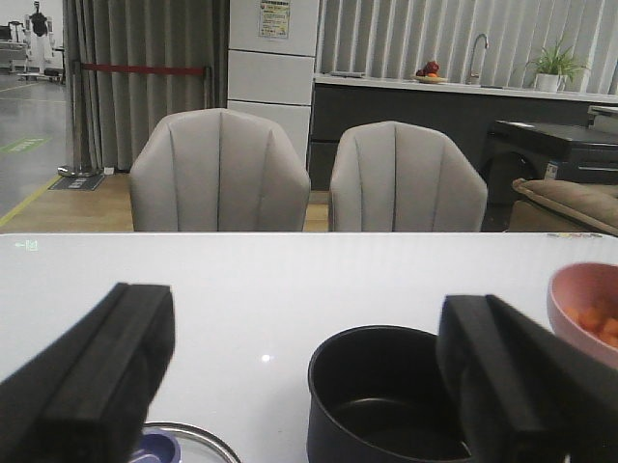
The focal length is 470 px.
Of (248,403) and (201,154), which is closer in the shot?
(248,403)

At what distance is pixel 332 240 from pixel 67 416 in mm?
852

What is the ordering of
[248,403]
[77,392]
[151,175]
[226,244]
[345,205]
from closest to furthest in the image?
[77,392]
[248,403]
[226,244]
[151,175]
[345,205]

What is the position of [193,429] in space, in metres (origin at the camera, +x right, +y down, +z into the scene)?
(-0.105, 0.199, 0.432)

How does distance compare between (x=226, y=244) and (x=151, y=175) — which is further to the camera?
(x=151, y=175)

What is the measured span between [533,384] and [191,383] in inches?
18.74

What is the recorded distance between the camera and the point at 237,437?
436 millimetres

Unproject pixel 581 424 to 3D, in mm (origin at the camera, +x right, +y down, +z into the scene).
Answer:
(41, 32, 71)

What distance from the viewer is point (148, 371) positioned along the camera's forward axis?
8.9 centimetres

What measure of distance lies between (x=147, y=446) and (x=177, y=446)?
1.01 inches

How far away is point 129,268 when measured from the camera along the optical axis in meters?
0.737

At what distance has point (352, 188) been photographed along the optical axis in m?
1.335

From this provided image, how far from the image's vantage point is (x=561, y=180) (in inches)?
71.89

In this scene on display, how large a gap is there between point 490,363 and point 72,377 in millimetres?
70

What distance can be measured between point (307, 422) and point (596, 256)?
0.764 metres

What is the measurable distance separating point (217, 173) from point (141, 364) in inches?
51.02

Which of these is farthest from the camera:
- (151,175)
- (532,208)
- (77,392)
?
(532,208)

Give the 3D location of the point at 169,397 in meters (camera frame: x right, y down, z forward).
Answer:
(-0.141, 0.188, 0.478)

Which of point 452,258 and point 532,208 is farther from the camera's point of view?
point 532,208

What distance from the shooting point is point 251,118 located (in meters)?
1.385

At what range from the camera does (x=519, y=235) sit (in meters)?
1.025

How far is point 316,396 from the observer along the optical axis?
1.202 feet

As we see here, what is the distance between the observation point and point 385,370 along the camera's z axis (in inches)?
18.87
